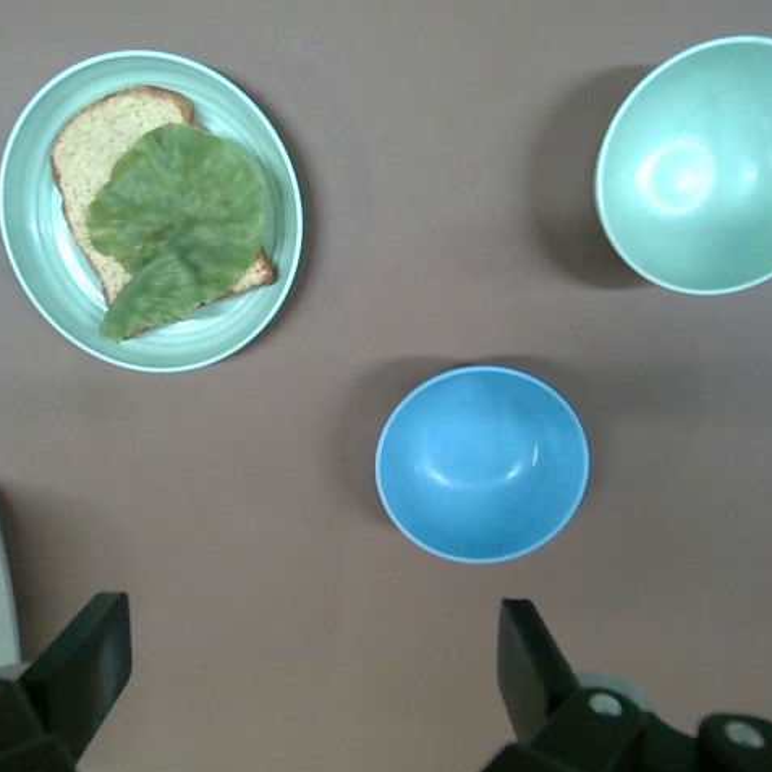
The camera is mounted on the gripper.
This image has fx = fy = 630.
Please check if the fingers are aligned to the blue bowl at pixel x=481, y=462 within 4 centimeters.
No.
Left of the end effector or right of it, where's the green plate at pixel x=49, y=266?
Left.
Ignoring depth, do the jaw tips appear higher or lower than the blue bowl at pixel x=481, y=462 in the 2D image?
Lower.
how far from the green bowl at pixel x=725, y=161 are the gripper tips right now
38.1 centimeters.
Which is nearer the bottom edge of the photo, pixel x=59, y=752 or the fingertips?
Pixel x=59, y=752.
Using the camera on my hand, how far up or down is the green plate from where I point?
12.6 centimeters up.
